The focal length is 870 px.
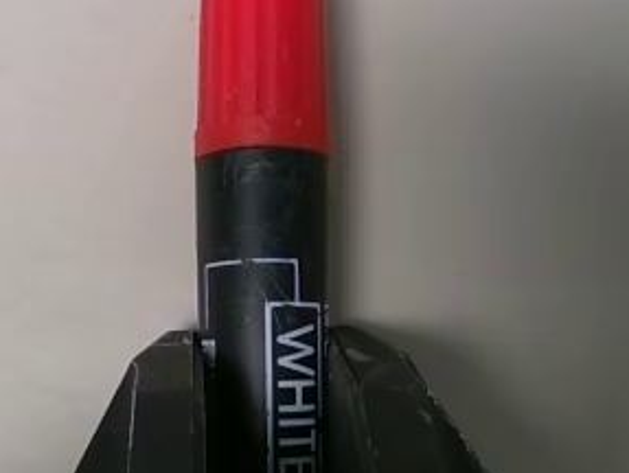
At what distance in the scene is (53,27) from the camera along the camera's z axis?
0.411ft

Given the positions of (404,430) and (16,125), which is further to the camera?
(16,125)

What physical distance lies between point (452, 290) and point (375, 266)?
1.2 centimetres

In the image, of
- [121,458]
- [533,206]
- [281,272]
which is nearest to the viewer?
[121,458]

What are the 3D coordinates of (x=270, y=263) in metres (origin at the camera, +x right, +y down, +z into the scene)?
(-0.006, 0.004, 0.109)

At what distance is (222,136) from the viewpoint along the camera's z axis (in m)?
0.112

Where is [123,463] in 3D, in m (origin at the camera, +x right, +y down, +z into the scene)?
(-0.020, 0.024, 0.087)

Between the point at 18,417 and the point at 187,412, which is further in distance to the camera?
the point at 18,417

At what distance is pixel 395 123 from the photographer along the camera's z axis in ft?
0.435

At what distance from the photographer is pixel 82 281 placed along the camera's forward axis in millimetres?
120

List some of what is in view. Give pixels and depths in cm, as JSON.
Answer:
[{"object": "marker", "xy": [261, 336], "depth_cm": 10.7}]

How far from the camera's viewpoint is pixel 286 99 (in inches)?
4.45

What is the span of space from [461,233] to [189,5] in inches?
2.05

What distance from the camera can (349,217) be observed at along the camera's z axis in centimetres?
13.1

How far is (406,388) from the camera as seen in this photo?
100 mm

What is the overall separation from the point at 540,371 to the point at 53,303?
70 millimetres

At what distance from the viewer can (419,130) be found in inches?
5.22
